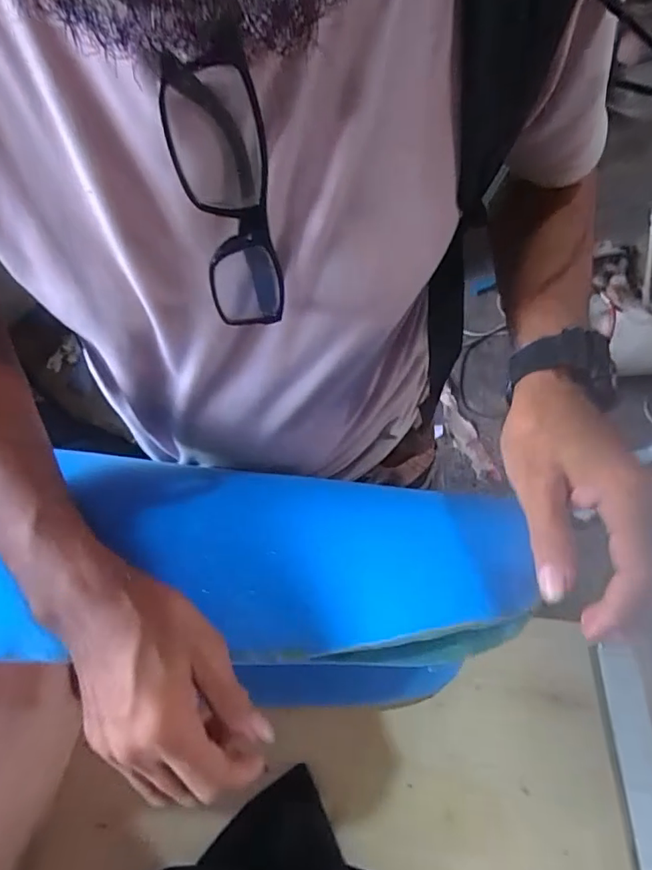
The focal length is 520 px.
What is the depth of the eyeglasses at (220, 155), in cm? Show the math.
Edge pixels: (210, 28), (281, 315)
Real size ≈ 13.3 cm
Apparent size = √((281 - 210)² + (315 - 28)²) = 296 px
Depth = focal length · real size / apparent size = 520 · 13.3 / 296 = 23.4 cm
